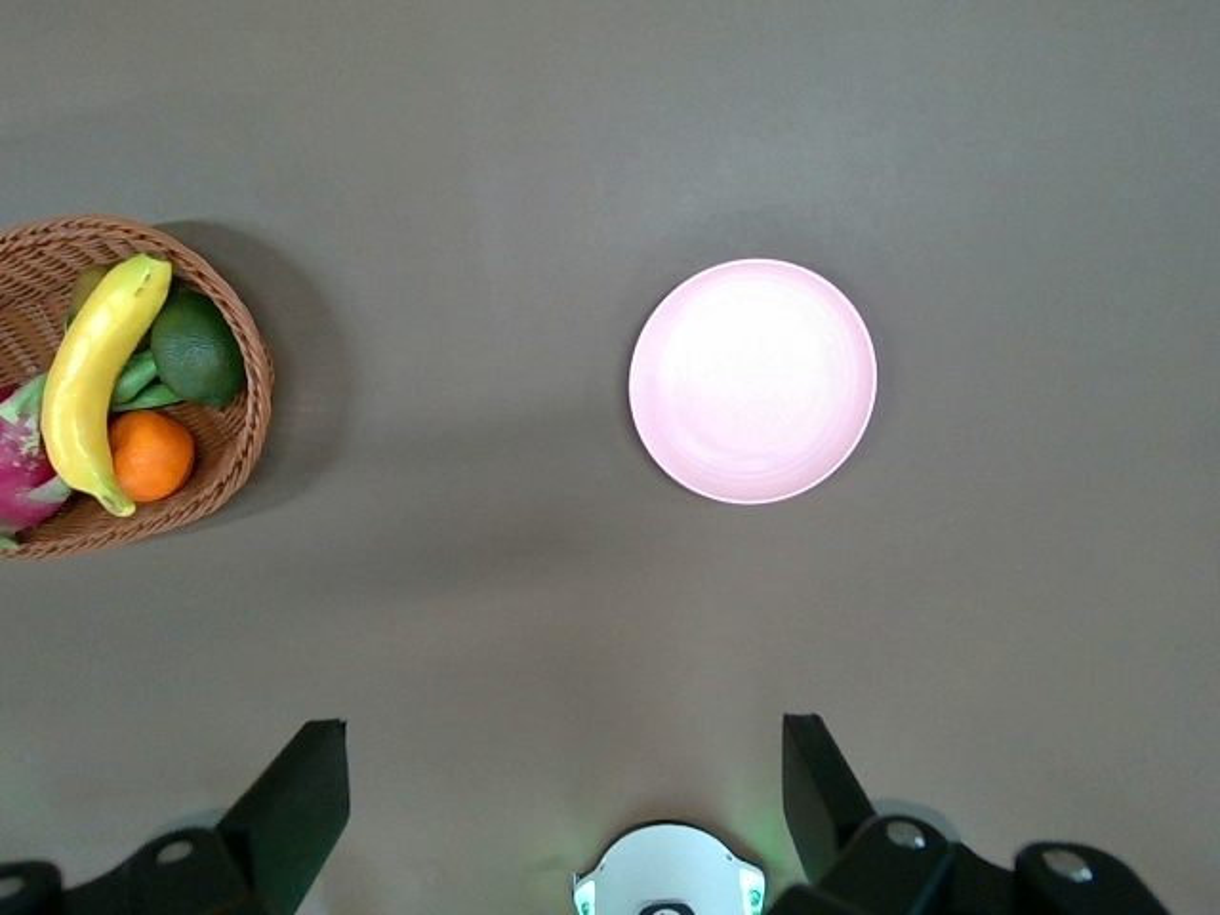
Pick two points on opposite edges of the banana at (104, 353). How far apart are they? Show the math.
True span ≈ 17.0 cm
Opposite edges: (83, 490), (119, 263)
Apparent span = sqrt((119 - 83)^2 + (490 - 263)^2) = 230 px
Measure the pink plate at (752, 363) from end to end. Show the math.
True span ≈ 19.9 cm
Opposite edges: (630, 381), (875, 381)
Apparent span = 875 - 630 = 245 px
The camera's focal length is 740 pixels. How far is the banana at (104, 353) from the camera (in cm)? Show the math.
Depth = focal length * true span / apparent span = 740 * 17.0 / 230 = 54.7 cm
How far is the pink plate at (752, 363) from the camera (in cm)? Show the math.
Depth = focal length * true span / apparent span = 740 * 19.9 / 245 = 60.1 cm
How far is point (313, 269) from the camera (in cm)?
60.7
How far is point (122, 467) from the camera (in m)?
0.57
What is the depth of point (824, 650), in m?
0.67
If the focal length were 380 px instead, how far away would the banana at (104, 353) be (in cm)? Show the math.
Depth = focal length * true span / apparent span = 380 * 17.0 / 230 = 28.1 cm
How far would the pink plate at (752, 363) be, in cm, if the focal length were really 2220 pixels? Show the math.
Depth = focal length * true span / apparent span = 2220 * 19.9 / 245 = 180.3 cm
